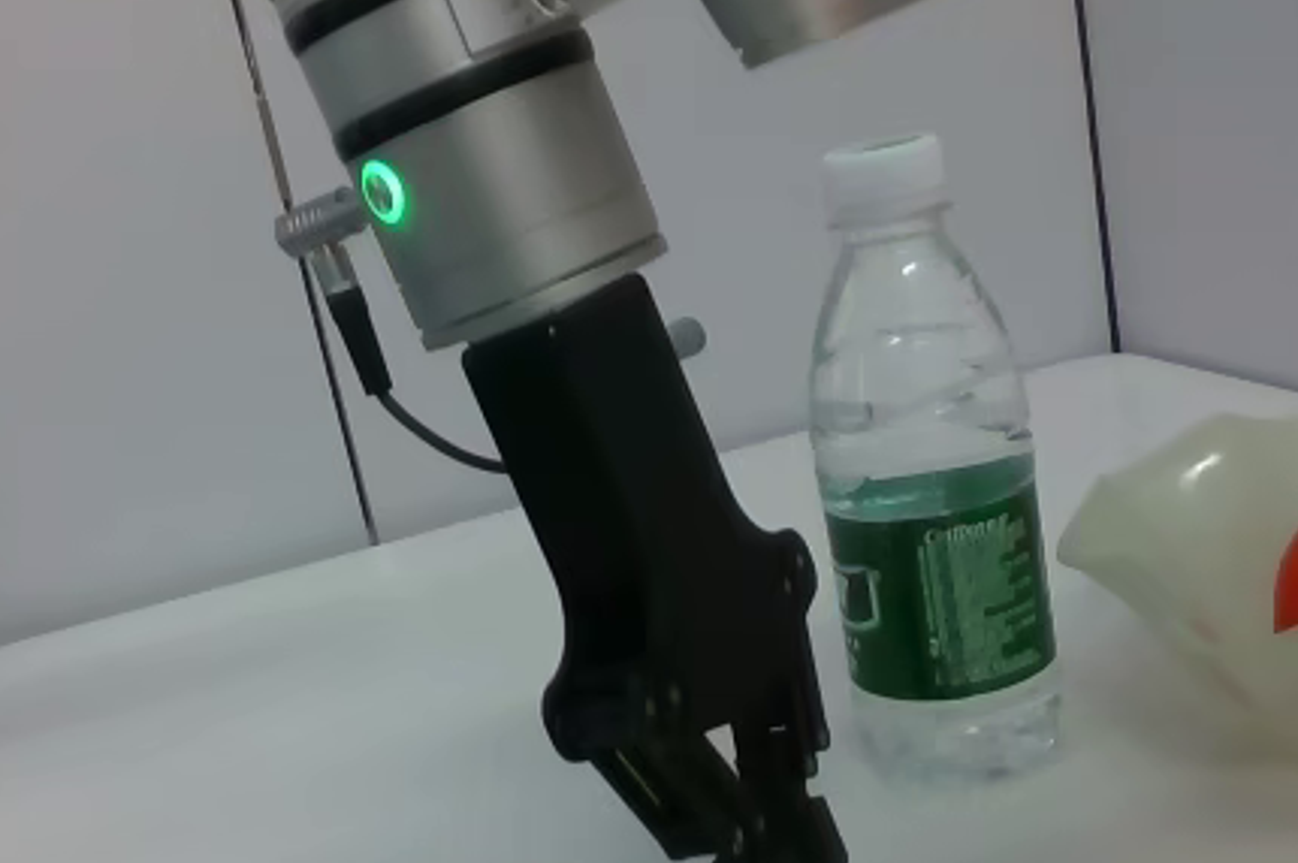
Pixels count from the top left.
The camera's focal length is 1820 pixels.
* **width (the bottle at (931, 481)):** 58 millimetres
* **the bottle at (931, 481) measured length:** 176 millimetres
